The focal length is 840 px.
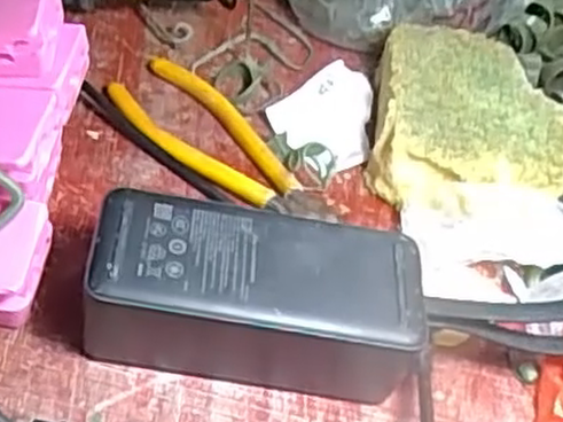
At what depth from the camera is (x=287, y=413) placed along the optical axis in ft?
1.15

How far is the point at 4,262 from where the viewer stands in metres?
0.33

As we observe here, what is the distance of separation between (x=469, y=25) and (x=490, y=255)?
14.5 cm

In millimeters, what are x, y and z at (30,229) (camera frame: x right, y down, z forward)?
(-104, 8, 342)

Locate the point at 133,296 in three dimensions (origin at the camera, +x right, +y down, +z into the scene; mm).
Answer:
(-55, 31, 312)

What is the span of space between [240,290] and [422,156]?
0.13 m

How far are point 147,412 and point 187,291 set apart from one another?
0.06m

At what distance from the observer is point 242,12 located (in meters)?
0.49

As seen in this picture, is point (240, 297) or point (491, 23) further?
point (491, 23)

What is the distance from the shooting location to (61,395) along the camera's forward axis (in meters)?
0.33

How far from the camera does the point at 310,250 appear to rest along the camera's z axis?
342 mm

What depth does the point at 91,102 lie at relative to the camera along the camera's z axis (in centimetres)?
42.4

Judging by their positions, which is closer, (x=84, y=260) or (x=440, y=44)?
(x=84, y=260)

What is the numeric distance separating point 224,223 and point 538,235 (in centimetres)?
15.6

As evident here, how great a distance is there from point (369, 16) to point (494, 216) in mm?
137

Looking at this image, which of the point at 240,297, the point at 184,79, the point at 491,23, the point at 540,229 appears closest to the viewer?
the point at 240,297

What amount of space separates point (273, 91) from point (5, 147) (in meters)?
0.17

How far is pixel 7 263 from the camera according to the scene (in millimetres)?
331

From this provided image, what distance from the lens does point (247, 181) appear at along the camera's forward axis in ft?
1.35

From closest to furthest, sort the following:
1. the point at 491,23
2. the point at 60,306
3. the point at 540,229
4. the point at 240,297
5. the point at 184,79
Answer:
the point at 240,297
the point at 60,306
the point at 540,229
the point at 184,79
the point at 491,23

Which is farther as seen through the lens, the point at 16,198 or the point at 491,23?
the point at 491,23

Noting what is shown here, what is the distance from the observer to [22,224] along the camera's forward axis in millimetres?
340

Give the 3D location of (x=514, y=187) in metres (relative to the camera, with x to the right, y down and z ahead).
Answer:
(0.108, -0.012, 0.409)
